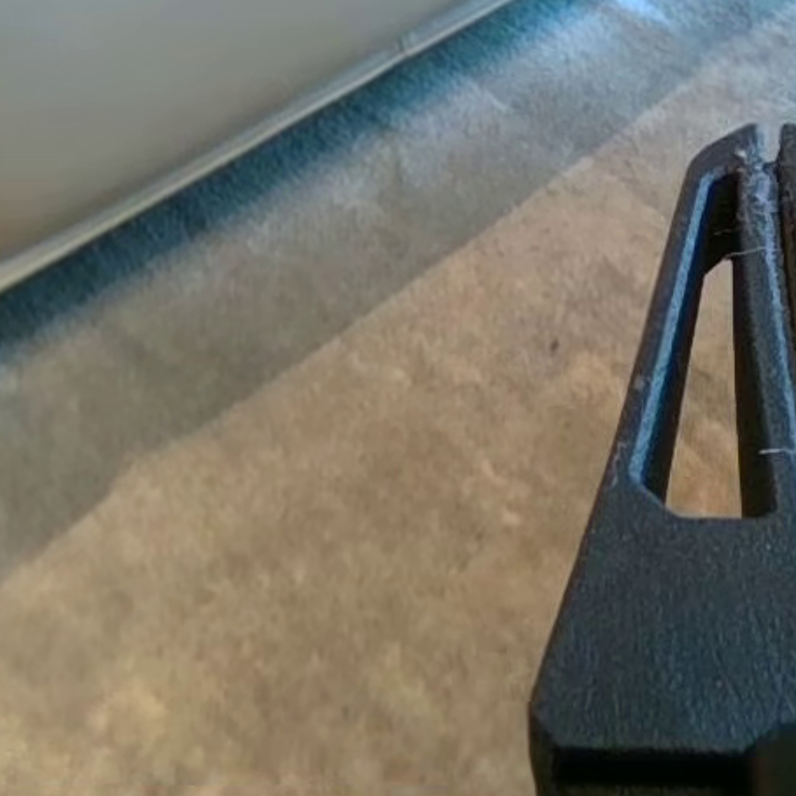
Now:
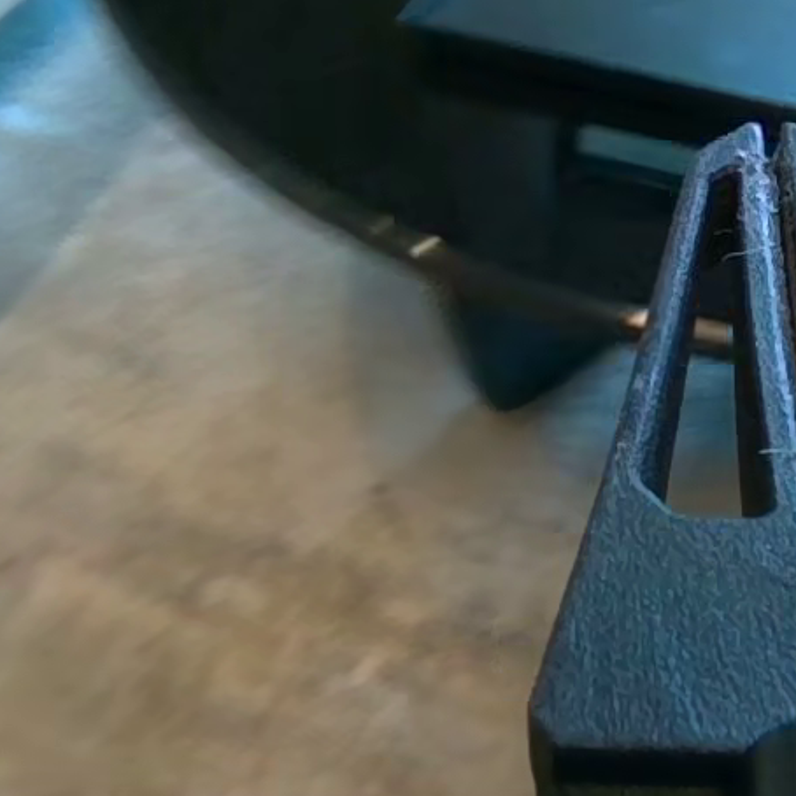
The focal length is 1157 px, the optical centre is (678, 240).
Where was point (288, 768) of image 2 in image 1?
[386, 794]
